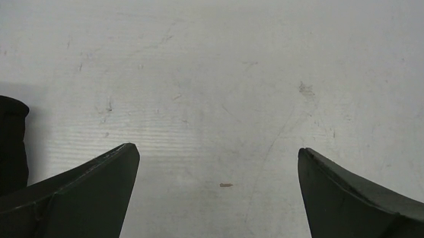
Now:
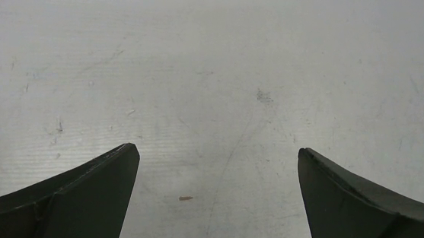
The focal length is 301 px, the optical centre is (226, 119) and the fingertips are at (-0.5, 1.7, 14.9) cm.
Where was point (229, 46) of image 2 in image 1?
[274, 37]
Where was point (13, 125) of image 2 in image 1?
[66, 102]
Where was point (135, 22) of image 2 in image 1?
[184, 9]
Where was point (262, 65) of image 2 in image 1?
[305, 58]
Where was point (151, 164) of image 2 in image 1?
[194, 149]
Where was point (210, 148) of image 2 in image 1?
[251, 137]
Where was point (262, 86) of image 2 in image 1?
[304, 79]
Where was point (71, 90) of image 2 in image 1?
[121, 71]
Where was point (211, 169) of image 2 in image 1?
[252, 158]
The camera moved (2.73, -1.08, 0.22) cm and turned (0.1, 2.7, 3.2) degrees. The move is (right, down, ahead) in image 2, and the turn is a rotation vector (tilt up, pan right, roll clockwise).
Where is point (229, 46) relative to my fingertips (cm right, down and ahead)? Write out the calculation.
In image 1: (274, 37)
Lens distortion: small
With the camera's turn undone = (274, 37) rotated by (-0.1, -2.7, -3.2) degrees = (255, 36)
Disparity in x = 255 - 229 = 26 px
Pixels from centre = 255 - 226 = 29 px
Depth = (focal length * move right - pixels from centre * move ahead) / disparity = (301 * 2.73 - 29 * 0.22) / 26 = (821.73 - 6.38) / 26 = 815.35 / 26 = 31.4 cm
Right of the camera = (x - centre x) * depth / focal length = (229 - 226) * 31.4 / 301 = 0.3 cm
Down from the camera = (y - centre y) * depth / focal length = (46 - 119) * 31.4 / 301 = -7.6 cm
From the fingertips = (right, down, depth) - fingertips = (0.3, -7.6, 31.4) - (-0.5, 1.7, 14.9) = (0.8, -9.3, 16.5) cm
Between the fingers? no
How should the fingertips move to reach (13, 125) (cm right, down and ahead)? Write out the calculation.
In image 1: (66, 102)
Lens distortion: small
With the camera's turn undone = (66, 102) rotated by (-0.1, -2.7, -3.2) degrees = (47, 112)
Disparity in x = 47 - 13 = 34 px
Pixels from centre = 47 - 226 = -179 px
Depth = (focal length * move right - pixels from centre * move ahead) / disparity = (301 * 2.73 - (-179) * 0.22) / 34 = (821.73 - (-39.38)) / 34 = 861.11 / 34 = 25.3 cm
Right of the camera ≈ -18.3 cm
Down from the camera ≈ 0.5 cm
From the fingertips = (right, down, depth) - fingertips = (-18.3, 0.5, 25.3) - (-0.5, 1.7, 14.9) = (-17.8, -1.2, 10.4) cm
Between the fingers? no
